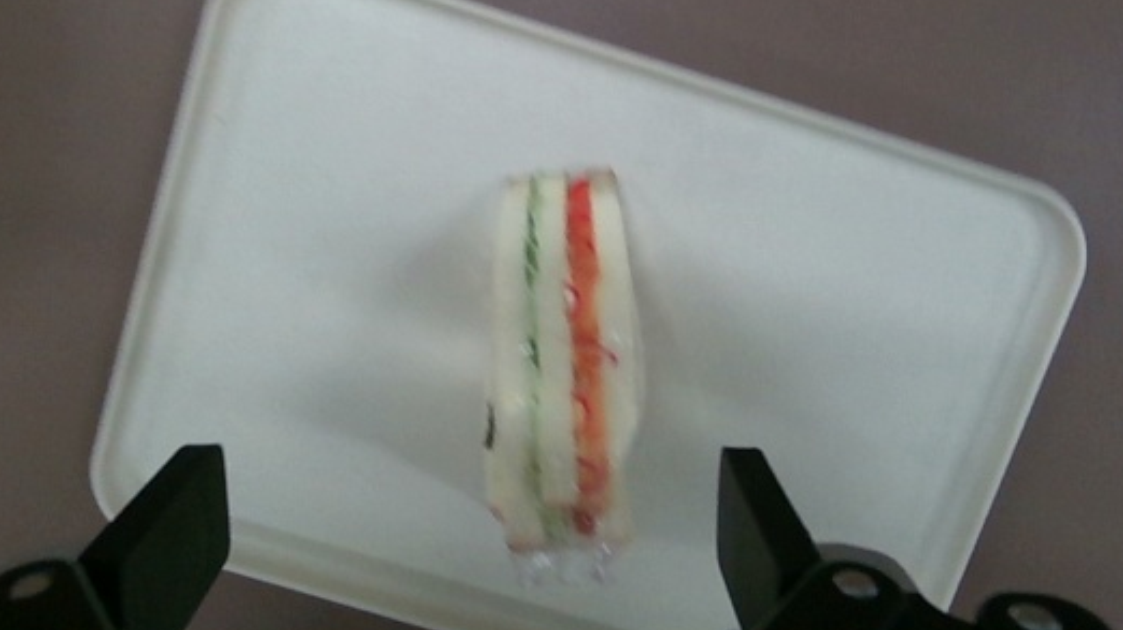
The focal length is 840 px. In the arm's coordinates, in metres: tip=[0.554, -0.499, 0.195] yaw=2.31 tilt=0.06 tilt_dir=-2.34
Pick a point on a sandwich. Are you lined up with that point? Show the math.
Sandwich: at (564, 353)
Where the gripper would land: (509, 285)
Offset right in the picture ≈ 0.020 m
Offset up in the picture ≈ -0.020 m
Picture right, in the arm's axes = (cos(yaw), sin(yaw)) = (cos(2.31), sin(2.31)) = (-0.674, 0.739)
Picture up, in the arm's axes = (-sin(yaw), cos(yaw)) = (-0.739, -0.674)
Move = offset right · picture right + offset up · picture up = 0.020 · (-0.674, 0.739) + (-0.020) · (-0.739, -0.674) = (0.001, 0.028) m
Target = tip + move = (0.554, -0.499) + (0.001, 0.028) = (0.555, -0.471) m
Distance to move = √(0.001² + 0.028²) = 0.028 m
Lined up (within 0.02 m)? 0.028 ≥ 0.02, so no
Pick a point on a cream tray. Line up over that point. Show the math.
Cream tray: at (816, 267)
Where the gripper would land: (509, 285)
Offset right in the picture ≈ 0.130 m
Offset up in the picture ≈ -0.002 m
Picture right, in the arm's axes = (cos(yaw), sin(yaw)) = (cos(2.31), sin(2.31)) = (-0.674, 0.739)
Picture up, in the arm's axes = (-sin(yaw), cos(yaw)) = (-0.739, -0.674)
Move = offset right · picture right + offset up · picture up = 0.130 · (-0.674, 0.739) + (-0.002) · (-0.739, -0.674) = (-0.086, 0.097) m
Target = tip + move = (0.554, -0.499) + (-0.086, 0.097) = (0.468, -0.402) m
Distance to move = √((-0.086)² + 0.097²) = 0.130 m
Lined up before the move (within 0.02 m)? 0.130 ≥ 0.02, so no
